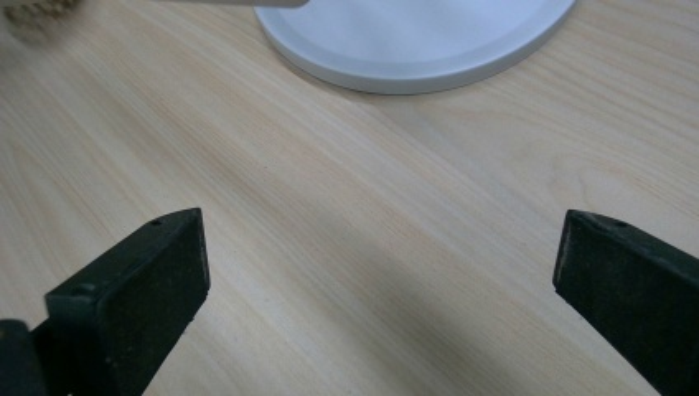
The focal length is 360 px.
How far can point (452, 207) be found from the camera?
17.3 cm

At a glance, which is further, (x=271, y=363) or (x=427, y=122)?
(x=427, y=122)

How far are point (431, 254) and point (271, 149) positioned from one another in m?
0.102

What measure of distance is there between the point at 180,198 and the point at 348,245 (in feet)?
0.321

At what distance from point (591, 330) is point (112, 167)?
0.259 m

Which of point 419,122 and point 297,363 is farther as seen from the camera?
point 419,122

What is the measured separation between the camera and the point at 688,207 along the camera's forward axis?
0.515ft

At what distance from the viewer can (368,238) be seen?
0.174m

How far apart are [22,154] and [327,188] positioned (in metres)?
0.201

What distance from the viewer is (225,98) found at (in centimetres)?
21.6

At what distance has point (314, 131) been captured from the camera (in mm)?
199

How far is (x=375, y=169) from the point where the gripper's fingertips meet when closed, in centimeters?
7.6

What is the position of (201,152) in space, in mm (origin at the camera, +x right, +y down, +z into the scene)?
(-84, -26, 205)

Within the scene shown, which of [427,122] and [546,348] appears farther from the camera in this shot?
[427,122]

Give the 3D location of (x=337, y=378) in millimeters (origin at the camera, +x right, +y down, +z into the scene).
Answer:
(-5, 78, 155)

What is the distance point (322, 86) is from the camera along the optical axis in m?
0.208

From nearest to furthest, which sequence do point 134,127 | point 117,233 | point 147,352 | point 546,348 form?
point 147,352, point 546,348, point 117,233, point 134,127

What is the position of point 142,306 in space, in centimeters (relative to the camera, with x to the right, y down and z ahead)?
(-3.6, 1.9, 6.3)

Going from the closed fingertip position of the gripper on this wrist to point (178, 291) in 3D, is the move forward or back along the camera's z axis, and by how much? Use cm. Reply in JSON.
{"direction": "back", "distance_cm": 3.8}

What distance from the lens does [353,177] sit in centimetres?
18.6

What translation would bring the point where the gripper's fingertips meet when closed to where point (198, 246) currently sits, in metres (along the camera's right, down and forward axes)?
(-0.044, 0.005, -0.029)

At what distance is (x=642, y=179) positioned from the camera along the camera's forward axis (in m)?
0.164

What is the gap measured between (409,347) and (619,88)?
0.165m

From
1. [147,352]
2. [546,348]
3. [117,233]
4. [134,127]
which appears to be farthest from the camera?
[134,127]

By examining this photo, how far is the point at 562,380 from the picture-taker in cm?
14.2

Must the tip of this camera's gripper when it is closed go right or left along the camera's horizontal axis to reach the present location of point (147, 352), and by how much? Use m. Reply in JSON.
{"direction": "left", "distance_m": 0.046}

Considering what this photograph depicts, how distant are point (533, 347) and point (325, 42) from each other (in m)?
0.186
